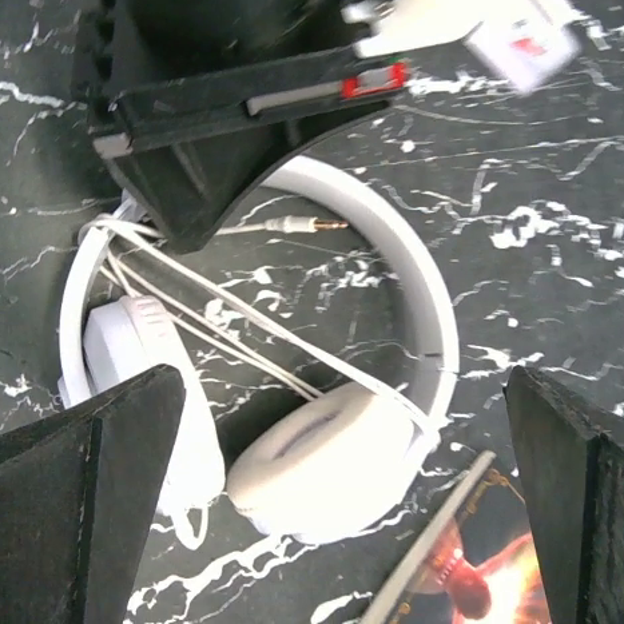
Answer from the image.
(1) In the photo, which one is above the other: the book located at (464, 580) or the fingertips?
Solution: The fingertips appear above the book located at (464, 580) in the photo.
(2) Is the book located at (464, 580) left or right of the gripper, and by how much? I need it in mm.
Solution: My estimate is 67 millimetres right.
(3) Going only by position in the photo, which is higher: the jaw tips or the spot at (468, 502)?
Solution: In the photo, the jaw tips appear higher than the spot at (468, 502).
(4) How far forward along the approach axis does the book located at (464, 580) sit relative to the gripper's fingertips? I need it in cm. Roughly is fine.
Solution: 2 centimetres more.
